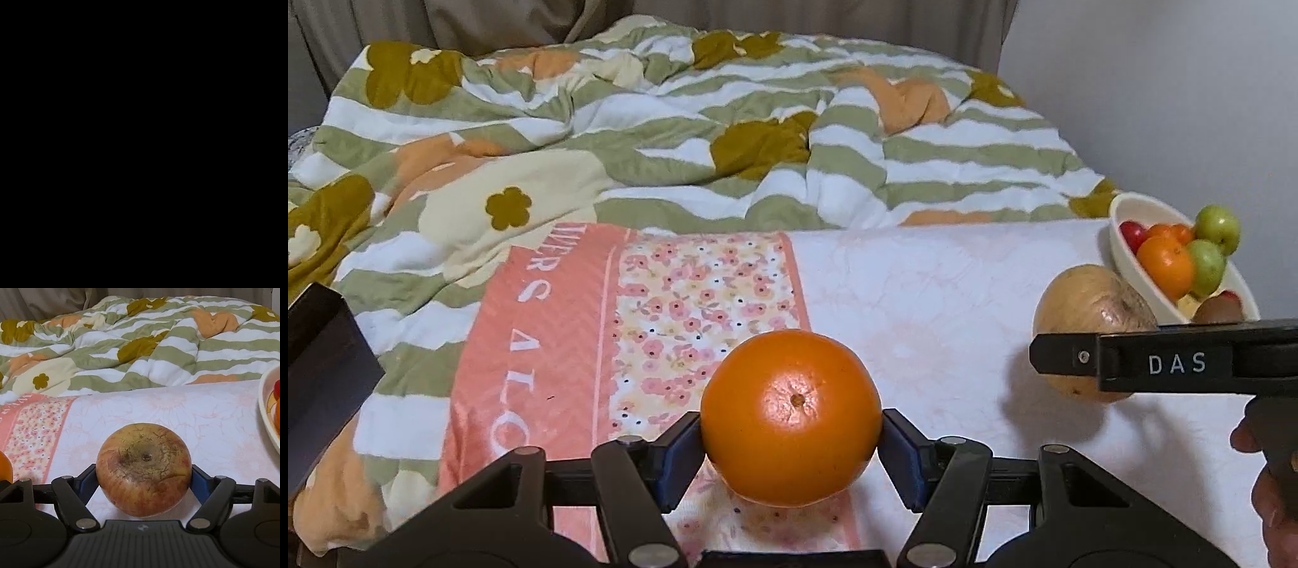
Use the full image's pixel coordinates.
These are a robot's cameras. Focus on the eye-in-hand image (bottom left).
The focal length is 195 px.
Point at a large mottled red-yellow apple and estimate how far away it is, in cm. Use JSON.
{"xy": [144, 467], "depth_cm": 10.9}
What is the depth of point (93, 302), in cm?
108.5
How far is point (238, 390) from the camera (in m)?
0.248
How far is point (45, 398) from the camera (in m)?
0.339
